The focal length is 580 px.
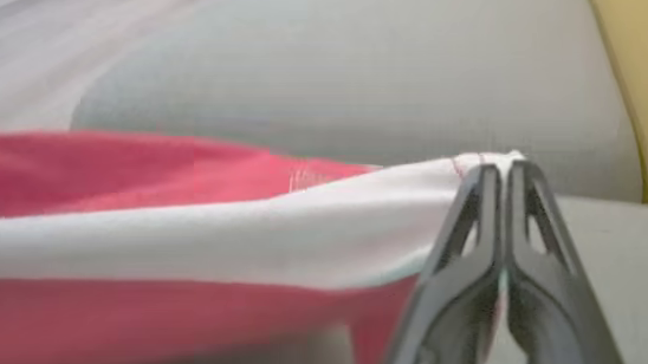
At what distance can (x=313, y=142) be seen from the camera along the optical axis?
0.548 metres

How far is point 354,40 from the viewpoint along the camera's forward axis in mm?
633

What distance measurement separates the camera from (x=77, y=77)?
1.494 m

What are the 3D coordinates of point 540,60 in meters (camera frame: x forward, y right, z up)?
(0.608, 0.234, 0.134)

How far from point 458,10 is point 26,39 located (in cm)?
133.0

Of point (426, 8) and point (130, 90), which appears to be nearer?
point (130, 90)

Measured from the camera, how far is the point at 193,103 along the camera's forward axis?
0.588 meters

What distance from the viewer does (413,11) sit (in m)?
0.704

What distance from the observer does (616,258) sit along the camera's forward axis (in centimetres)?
31.0

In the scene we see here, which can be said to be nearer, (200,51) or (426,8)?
(200,51)

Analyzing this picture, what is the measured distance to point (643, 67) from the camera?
0.575 meters

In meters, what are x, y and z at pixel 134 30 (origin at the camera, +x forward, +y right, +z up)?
(1.737, -0.492, 0.412)

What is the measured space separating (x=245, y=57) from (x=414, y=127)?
0.197 m

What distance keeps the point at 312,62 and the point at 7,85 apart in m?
1.086

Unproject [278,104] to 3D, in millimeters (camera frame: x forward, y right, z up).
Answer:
(567, -40, 72)

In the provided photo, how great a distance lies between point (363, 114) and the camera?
544 millimetres

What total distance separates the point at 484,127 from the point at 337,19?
0.828 ft

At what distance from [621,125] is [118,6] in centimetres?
168.6

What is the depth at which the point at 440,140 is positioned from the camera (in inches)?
20.32

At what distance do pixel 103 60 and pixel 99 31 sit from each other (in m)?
0.208
